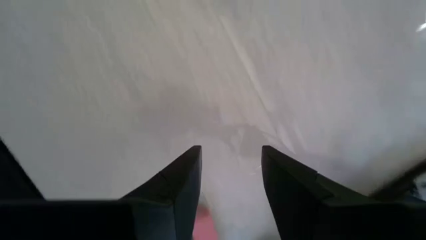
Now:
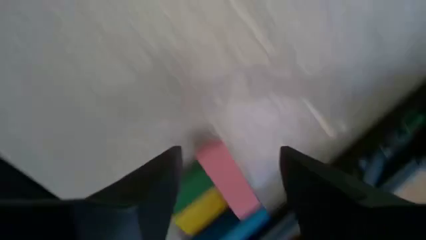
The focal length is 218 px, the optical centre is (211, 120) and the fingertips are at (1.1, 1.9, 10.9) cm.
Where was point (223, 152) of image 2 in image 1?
[210, 224]
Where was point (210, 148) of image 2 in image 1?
[199, 217]
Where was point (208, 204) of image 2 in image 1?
out of view
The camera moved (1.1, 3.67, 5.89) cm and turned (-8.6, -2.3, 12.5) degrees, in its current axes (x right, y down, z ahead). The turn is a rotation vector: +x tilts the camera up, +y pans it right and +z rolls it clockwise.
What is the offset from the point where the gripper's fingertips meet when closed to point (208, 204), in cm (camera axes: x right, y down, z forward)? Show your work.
Match in image 1: out of view, so can't triangulate
Depth ≈ 20.9 cm
Right of the camera = (x - centre x) · depth / focal length = (208 - 211) · 20.9 / 218 = -0.3 cm
Down from the camera = (y - centre y) · depth / focal length = (204 - 120) · 20.9 / 218 = 8.1 cm
From the fingertips = (right, down, depth) - fingertips = (-0.3, 8.1, 20.9) - (1.1, 1.9, 10.9) = (-1.4, 6.2, 10.0) cm
Between the fingers? no
